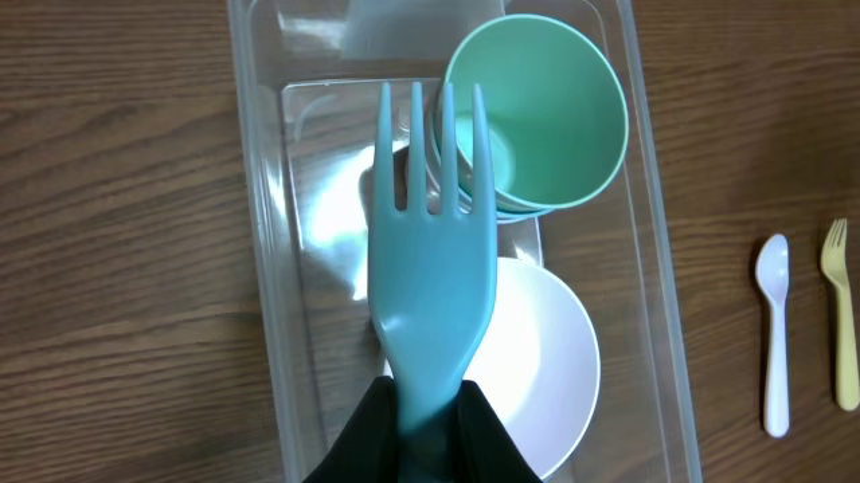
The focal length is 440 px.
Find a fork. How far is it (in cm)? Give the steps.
Location: (432, 263)
Endpoints: (368, 274), (495, 274)
Size in pixels = 495 - 368 = 127 px
Actual size ≈ 2.7 cm
Distance from the camera = focal length × actual size / size in pixels = 440 × 2.7 / 127 = 9.4 cm
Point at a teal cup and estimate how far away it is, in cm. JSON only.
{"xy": [539, 67], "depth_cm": 19.6}
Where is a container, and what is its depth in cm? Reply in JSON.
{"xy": [317, 47], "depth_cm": 27.0}
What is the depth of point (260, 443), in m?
0.249
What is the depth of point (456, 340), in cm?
8.9
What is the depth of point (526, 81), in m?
0.206
